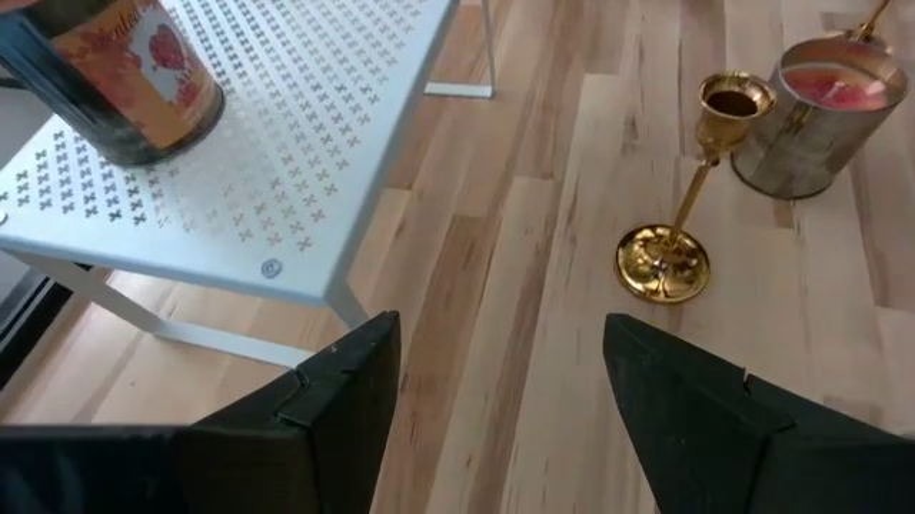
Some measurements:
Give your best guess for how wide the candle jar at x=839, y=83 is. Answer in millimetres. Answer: 78 mm
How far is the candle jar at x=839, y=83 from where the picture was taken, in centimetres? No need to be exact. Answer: 33 cm
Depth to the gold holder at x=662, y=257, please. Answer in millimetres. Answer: 338 mm
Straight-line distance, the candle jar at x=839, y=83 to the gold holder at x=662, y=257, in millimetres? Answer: 176 mm
